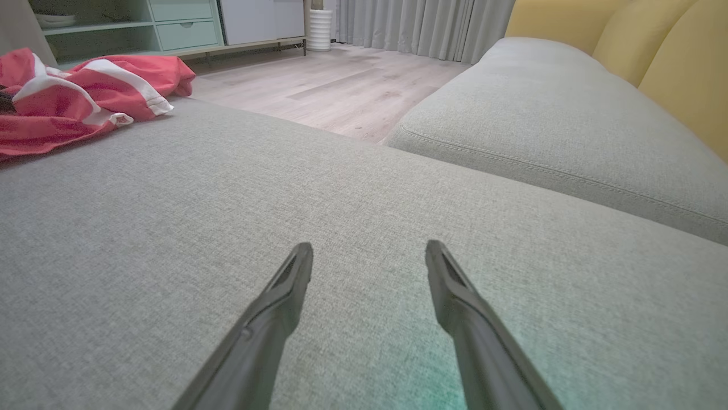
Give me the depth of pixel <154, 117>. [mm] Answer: 290
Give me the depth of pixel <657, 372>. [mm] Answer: 107
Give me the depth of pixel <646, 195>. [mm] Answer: 334
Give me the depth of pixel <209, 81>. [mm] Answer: 1767
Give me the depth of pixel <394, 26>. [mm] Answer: 3175
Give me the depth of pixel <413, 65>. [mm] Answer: 2682
